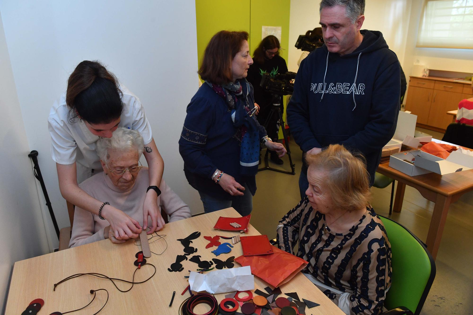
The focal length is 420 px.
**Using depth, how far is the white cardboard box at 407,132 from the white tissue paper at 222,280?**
approx. 2.11 metres

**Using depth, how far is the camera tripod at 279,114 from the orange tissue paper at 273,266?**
approx. 2.90 metres

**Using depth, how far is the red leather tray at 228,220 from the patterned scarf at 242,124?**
approx. 0.52 metres

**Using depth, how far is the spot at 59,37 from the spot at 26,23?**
approx. 0.18 metres

